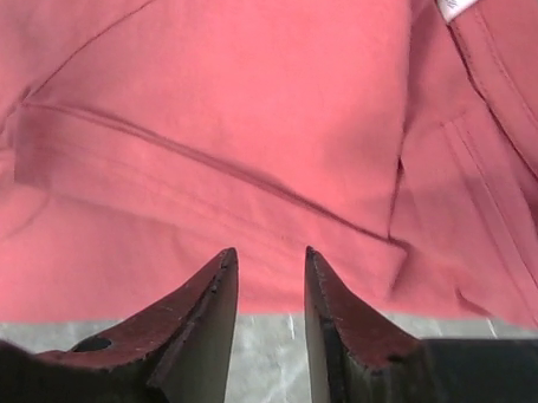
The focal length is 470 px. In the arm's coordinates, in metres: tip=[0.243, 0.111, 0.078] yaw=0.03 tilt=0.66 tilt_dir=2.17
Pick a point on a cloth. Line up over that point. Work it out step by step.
Cloth: at (136, 101)
Where the gripper would land: (326, 208)
Gap right in the image ≈ -0.102 m
Gap up in the image ≈ 0.040 m
Image right, in the arm's axes = (cos(yaw), sin(yaw)) = (cos(0.03), sin(0.03)) = (1.000, 0.030)
Image up, in the arm's axes = (-sin(yaw), cos(yaw)) = (-0.030, 1.000)
Move = gap right · image right + gap up · image up = -0.102 · (1.000, 0.030) + 0.040 · (-0.030, 1.000) = (-0.103, 0.037) m
Goal = tip + move = (0.243, 0.111) + (-0.103, 0.037) = (0.140, 0.148) m
Distance to move = √((-0.103)² + 0.037²) = 0.109 m
Lined up to begin with (within 0.02 m)? 0.109 ≥ 0.02, so no
